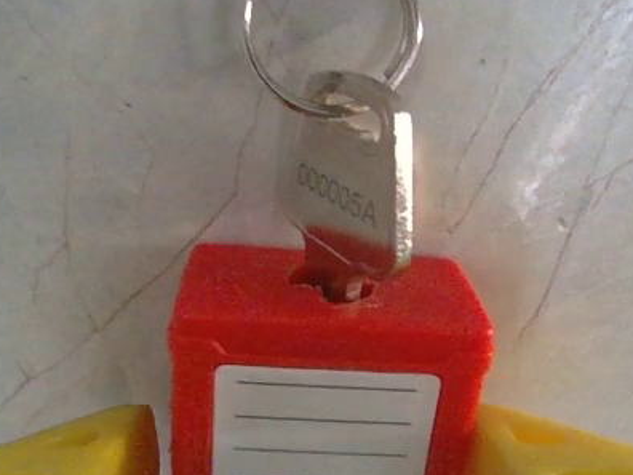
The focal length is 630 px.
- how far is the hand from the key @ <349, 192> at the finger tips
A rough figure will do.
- 4 cm
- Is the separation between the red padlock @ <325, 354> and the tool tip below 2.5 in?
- yes
